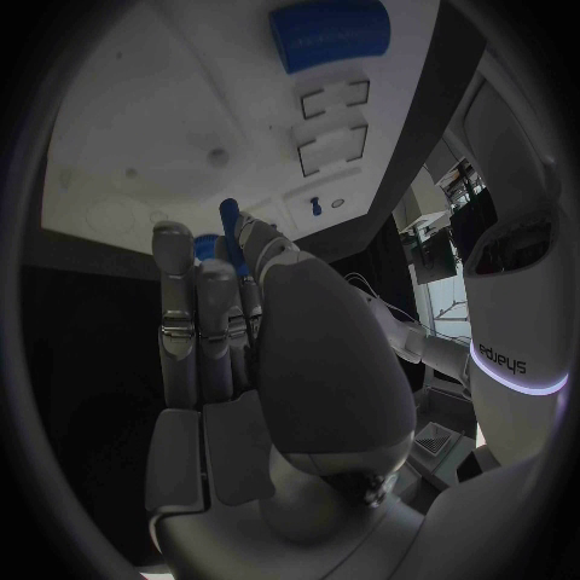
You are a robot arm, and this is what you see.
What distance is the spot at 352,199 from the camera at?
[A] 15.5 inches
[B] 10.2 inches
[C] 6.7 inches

B

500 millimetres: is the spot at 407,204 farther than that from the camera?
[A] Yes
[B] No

A

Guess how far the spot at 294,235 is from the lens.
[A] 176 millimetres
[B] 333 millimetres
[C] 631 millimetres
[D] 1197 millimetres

B

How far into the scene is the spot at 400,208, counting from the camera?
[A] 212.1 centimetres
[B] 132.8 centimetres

B

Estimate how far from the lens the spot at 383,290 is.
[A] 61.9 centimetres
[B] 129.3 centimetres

B

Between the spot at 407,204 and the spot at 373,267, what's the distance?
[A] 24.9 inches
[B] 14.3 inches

A

